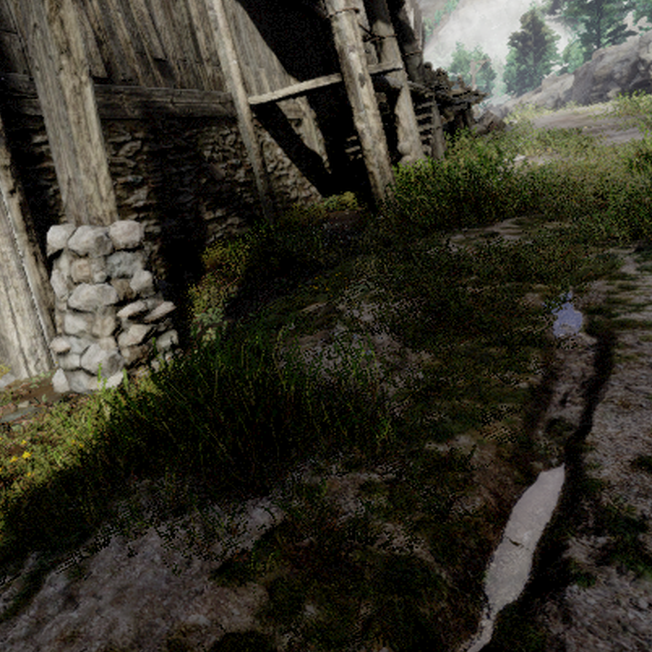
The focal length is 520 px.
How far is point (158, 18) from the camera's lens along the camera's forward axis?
6.87m

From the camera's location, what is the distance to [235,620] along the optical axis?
1.78m

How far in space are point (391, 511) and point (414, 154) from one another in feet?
29.4

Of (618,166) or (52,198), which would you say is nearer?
(52,198)

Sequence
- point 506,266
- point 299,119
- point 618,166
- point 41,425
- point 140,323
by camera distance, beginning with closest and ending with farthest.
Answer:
point 41,425 → point 140,323 → point 506,266 → point 618,166 → point 299,119

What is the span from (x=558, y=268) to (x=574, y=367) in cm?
157

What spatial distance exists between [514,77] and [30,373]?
8365 centimetres

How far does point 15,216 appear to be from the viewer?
4.36 metres

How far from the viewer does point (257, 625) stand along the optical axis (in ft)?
5.76

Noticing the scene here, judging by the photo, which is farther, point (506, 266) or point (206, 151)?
point (206, 151)

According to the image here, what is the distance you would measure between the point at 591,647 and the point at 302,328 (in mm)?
2619

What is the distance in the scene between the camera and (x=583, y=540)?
1.85m

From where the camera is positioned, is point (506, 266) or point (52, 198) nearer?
point (506, 266)

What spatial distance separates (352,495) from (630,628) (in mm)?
992

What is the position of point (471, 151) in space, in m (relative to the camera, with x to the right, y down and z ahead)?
(3.32, -4.08, 11.85)

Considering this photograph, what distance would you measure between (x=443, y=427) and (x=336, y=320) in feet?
5.17

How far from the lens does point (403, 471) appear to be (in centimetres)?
232

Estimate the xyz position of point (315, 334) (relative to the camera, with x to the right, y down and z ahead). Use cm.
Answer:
(-9, 5, 386)

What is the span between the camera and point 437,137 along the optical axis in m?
11.9

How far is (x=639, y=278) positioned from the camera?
3.77m

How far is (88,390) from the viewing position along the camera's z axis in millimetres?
3897

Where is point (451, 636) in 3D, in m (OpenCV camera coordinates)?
(0.36, 0.89, 1.64)

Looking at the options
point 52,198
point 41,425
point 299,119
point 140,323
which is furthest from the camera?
point 299,119
